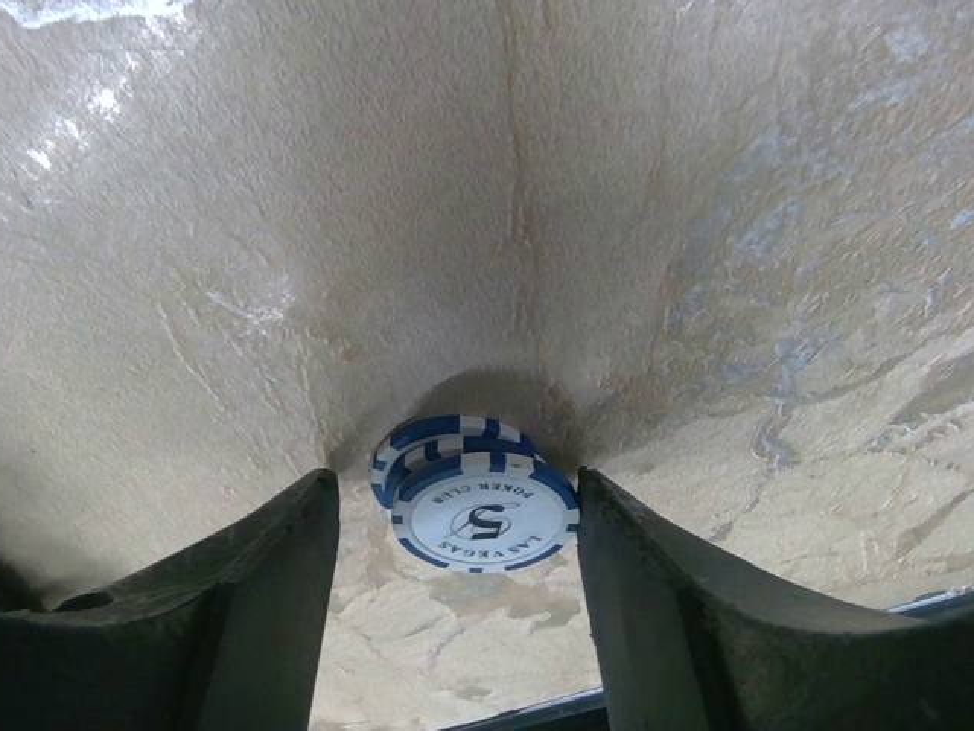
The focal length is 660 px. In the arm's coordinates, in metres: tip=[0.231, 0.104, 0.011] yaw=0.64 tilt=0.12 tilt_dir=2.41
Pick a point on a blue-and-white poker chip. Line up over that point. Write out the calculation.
Blue-and-white poker chip: pixel (487, 506)
Going straight down, the gripper lands at: (457, 491)
Gap right in the picture ~ 0.007 m
Gap up in the picture ~ 0.006 m (as if seen from straight overhead; perspective puts the point's pixel below the landing spot)
Picture right, in the arm's axes = (cos(yaw), sin(yaw)) = (cos(0.64), sin(0.64)) = (0.802, 0.597)
Picture up, in the arm's axes = (-sin(yaw), cos(yaw)) = (-0.597, 0.802)
Move = gap right * picture right + gap up * picture up = 0.007 * (0.802, 0.597) + 0.006 * (-0.597, 0.802) = (0.002, 0.009) m
Target = tip + move = (0.231, 0.104) + (0.002, 0.009) = (0.233, 0.113) m
Distance to move = sqrt(0.002**2 + 0.009**2) = 0.009 m
Lined up before moving (within 0.02 m)? 0.009 < 0.02, so yes
